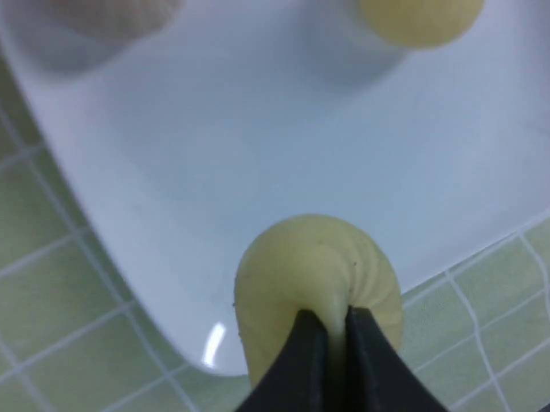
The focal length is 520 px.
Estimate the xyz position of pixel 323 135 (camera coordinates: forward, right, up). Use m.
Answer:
(0.247, 0.023, 0.034)

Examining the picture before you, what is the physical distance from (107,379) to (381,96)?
0.607 ft

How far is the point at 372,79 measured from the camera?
24.9 centimetres

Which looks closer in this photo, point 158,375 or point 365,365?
point 365,365

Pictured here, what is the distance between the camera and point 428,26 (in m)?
0.207

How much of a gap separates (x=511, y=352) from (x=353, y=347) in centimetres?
24.6

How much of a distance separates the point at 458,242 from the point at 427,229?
2.4 cm

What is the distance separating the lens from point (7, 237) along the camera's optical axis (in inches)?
8.83

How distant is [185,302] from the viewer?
23.2 centimetres

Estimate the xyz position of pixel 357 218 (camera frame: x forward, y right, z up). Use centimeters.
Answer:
(25.6, 4.1, -0.6)

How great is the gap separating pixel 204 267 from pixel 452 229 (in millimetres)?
133

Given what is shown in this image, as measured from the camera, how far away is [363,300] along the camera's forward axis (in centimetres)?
12.0

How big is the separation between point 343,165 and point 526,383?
18.3 cm

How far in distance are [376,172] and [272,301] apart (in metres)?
0.155

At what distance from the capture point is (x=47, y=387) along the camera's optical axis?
23.5 cm

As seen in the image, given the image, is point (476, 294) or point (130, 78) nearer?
point (130, 78)

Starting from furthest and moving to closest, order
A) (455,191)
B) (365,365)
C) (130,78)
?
(455,191) > (130,78) > (365,365)

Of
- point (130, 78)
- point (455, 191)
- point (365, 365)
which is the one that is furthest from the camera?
point (455, 191)

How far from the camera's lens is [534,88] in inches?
10.86

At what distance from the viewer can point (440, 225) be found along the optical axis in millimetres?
269

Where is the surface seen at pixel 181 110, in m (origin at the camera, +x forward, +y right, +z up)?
(0.228, -0.040, 0.041)

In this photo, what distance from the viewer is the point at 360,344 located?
0.095 meters

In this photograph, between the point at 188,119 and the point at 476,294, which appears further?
the point at 476,294
